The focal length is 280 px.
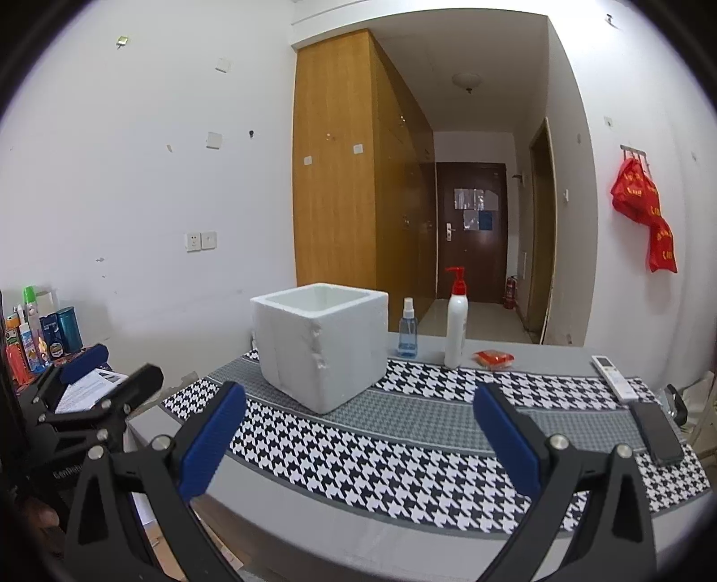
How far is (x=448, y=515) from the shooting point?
209 millimetres

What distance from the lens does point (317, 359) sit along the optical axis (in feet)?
1.218

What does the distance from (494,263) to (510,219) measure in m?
0.694

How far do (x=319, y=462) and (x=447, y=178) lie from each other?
13.335ft

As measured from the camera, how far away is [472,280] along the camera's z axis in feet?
12.388

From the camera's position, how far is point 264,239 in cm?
155.1

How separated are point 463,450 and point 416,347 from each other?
0.986 ft

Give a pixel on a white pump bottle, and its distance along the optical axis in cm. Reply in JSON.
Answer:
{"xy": [455, 324], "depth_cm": 50.0}

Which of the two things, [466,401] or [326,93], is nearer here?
[466,401]

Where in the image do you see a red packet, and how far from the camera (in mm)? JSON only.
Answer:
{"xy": [493, 357], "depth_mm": 511}

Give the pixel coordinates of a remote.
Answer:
[614,382]

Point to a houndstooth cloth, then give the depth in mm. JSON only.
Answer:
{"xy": [403, 430], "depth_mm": 359}

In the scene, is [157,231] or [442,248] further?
[442,248]

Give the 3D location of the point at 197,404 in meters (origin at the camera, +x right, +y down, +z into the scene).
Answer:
(-0.287, 0.177, 0.404)

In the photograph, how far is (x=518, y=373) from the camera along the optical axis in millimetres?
474

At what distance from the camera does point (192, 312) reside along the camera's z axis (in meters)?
1.137

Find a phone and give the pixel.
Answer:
[656, 432]

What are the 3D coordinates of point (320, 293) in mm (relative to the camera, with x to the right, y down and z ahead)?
(-77, -23, 548)

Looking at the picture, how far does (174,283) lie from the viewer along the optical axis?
1.030m

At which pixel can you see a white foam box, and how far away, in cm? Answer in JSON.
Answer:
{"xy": [321, 343], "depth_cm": 36.8}

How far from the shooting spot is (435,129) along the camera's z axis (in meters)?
3.322

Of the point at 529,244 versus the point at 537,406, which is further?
the point at 529,244

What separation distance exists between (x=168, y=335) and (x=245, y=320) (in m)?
0.503
